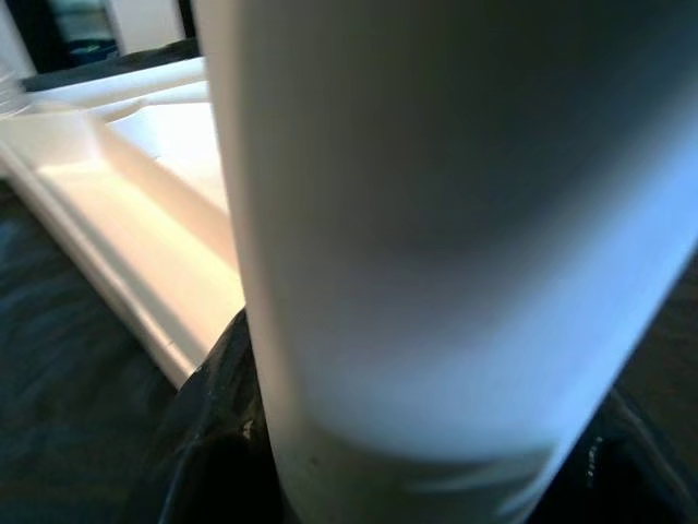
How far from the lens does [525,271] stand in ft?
0.160

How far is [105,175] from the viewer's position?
0.231m

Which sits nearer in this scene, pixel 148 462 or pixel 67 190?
pixel 148 462

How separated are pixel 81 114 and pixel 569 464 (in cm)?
27.1

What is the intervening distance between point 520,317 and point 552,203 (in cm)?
1.4

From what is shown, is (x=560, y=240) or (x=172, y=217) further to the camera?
(x=172, y=217)

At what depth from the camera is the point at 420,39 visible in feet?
0.129

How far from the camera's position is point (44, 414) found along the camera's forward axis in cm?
13.2

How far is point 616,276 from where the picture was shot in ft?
0.182

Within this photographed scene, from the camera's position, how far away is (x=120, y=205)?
0.211m

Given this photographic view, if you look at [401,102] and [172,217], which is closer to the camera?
[401,102]

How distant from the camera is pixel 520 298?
0.050m

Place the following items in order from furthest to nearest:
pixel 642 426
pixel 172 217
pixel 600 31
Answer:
pixel 172 217, pixel 642 426, pixel 600 31

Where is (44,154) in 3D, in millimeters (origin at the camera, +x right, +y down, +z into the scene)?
(-160, -54, 229)

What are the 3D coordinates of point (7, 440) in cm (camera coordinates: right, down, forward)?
(-9.7, 5.2, 12.4)

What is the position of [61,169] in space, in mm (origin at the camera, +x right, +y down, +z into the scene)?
(-152, -46, 231)

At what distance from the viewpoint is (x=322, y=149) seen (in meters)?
0.046

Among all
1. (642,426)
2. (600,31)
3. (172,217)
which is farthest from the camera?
(172,217)

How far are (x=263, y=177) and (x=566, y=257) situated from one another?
0.036 meters

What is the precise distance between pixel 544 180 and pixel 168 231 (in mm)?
184

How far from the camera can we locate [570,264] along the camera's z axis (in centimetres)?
5.0
